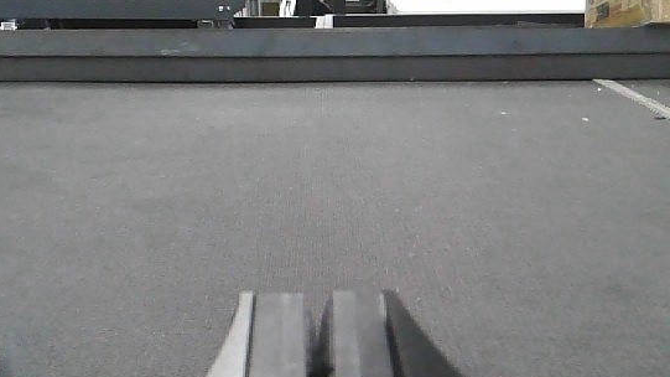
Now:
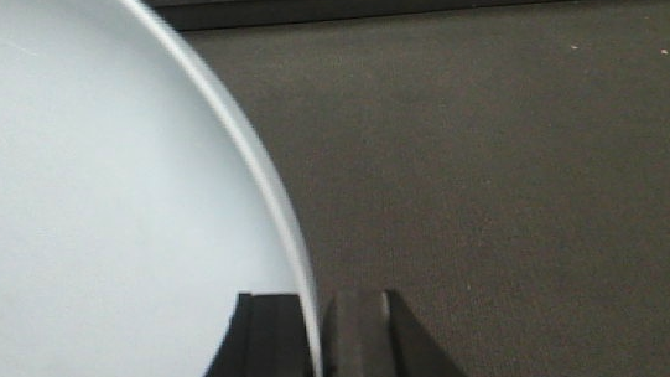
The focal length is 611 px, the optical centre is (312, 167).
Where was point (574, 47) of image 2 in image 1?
[503, 112]
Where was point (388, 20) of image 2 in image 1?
[331, 84]
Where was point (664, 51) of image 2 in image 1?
[585, 119]
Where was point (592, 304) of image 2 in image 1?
[520, 305]
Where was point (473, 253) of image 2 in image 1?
[403, 263]
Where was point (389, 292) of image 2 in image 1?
on the gripper
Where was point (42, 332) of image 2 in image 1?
out of view
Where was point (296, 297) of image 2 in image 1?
on the gripper
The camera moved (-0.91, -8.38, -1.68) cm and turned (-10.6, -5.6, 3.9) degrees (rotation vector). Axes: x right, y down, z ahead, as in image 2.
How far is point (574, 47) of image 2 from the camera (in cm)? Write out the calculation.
In image 1: (503, 112)
Lens distortion: small
Without the rotation = (503, 112) rotated by (10.6, 5.6, -3.9) degrees = (571, -26)
Parallax in y = -26 - 47 = -73 px
Pixels from centre = -26 - 167 = -193 px
Depth = (focal length * move down - pixels from centre * move ahead) / parallax = (611 * (-8.38) - (-193) * (-1.68)) / (-73) = (-5120.18 - 324.24) / (-73) = -5444.42 / (-73) = 74.6 cm
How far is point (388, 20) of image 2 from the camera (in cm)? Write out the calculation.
In image 1: (331, 84)
Lens distortion: small
Without the rotation = (331, 84) rotated by (10.6, 5.6, -3.9) degrees = (383, -40)
Parallax in y = -40 - 20 = -60 px
Pixels from centre = -40 - 167 = -207 px
Depth = (focal length * move down - pixels from centre * move ahead) / parallax = (611 * (-8.38) - (-207) * (-1.68)) / (-60) = (-5120.18 - 347.76) / (-60) = -5467.94 / (-60) = 91.1 cm
